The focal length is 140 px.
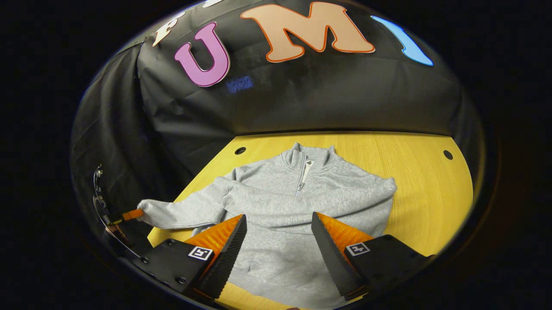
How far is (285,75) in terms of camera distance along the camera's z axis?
38.6 centimetres

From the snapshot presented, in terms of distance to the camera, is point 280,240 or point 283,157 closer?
point 280,240

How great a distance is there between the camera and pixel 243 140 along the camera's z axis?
0.70 meters

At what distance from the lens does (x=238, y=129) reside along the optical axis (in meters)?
0.64

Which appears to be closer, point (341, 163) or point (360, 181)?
point (360, 181)

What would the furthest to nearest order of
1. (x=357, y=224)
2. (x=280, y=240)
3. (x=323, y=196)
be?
(x=323, y=196), (x=280, y=240), (x=357, y=224)

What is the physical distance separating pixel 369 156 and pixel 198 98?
72.7 cm

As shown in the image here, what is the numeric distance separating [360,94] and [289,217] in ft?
1.52

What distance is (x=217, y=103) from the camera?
0.53m

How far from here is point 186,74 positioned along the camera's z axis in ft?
1.28

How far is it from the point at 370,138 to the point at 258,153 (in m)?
0.44

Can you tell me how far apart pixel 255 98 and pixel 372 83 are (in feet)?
1.43

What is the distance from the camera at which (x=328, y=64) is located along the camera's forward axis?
1.040 ft

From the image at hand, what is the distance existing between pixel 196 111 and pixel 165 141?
12.08 inches

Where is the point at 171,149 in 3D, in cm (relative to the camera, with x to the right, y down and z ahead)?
(-63.5, -6.3, 66.1)

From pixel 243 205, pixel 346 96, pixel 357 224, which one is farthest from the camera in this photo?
pixel 346 96

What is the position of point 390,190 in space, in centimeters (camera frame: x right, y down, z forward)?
(21.8, 7.0, 19.1)

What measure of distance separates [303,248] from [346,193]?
0.14 m

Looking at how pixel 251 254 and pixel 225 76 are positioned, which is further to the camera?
pixel 225 76

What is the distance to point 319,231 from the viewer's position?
4.24 inches

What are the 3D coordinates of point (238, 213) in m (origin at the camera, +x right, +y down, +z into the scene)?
(-0.094, 0.156, 0.311)

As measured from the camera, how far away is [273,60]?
1.145ft

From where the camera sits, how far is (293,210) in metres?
0.27
